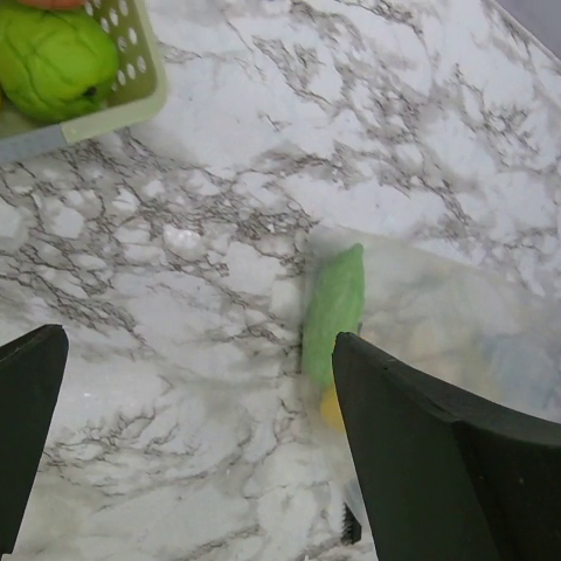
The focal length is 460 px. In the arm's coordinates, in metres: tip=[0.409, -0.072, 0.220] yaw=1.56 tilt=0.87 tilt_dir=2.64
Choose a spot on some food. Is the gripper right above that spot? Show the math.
Food: at (54, 59)
Where the gripper would land: (66, 280)
Gap right in the image: about -0.016 m
Gap up in the image: about 0.124 m
Image right, in the arm's axes = (cos(yaw), sin(yaw)) = (cos(1.56), sin(1.56)) = (0.011, 1.000)
Image up, in the arm's axes = (-sin(yaw), cos(yaw)) = (-1.000, 0.011)
Move = gap right * image right + gap up * image up = -0.016 * (0.011, 1.000) + 0.124 * (-1.000, 0.011) = (-0.124, -0.015) m
New position = tip + move = (0.409, -0.072) + (-0.124, -0.015) = (0.285, -0.087) m
Distance to move = sqrt((-0.124)^2 + (-0.015)^2) = 0.125 m
Lined up (within 0.02 m)? 0.125 >= 0.02, so no
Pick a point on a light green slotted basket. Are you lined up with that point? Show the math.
Light green slotted basket: at (13, 139)
Where the gripper would land: (66, 280)
Gap right in the image: about -0.039 m
Gap up in the image: about 0.080 m
Image right, in the arm's axes = (cos(yaw), sin(yaw)) = (cos(1.56), sin(1.56)) = (0.011, 1.000)
Image up, in the arm's axes = (-sin(yaw), cos(yaw)) = (-1.000, 0.011)
Move = gap right * image right + gap up * image up = -0.039 * (0.011, 1.000) + 0.080 * (-1.000, 0.011) = (-0.080, -0.038) m
New position = tip + move = (0.409, -0.072) + (-0.080, -0.038) = (0.329, -0.110) m
Distance to move = sqrt((-0.080)^2 + (-0.038)^2) = 0.089 m
Lined up (within 0.02 m)? 0.089 >= 0.02, so no
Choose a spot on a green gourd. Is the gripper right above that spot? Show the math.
Green gourd: at (337, 303)
Where the gripper would land: (66, 280)
Gap right in the image: about 0.222 m
Gap up in the image: about -0.030 m
Image right, in the arm's axes = (cos(yaw), sin(yaw)) = (cos(1.56), sin(1.56)) = (0.011, 1.000)
Image up, in the arm's axes = (-sin(yaw), cos(yaw)) = (-1.000, 0.011)
Move = gap right * image right + gap up * image up = 0.222 * (0.011, 1.000) + (-0.030) * (-1.000, 0.011) = (0.032, 0.222) m
New position = tip + move = (0.409, -0.072) + (0.032, 0.222) = (0.441, 0.150) m
Distance to move = sqrt(0.032^2 + 0.222^2) = 0.224 m
Lined up (within 0.02 m)? 0.224 >= 0.02, so no
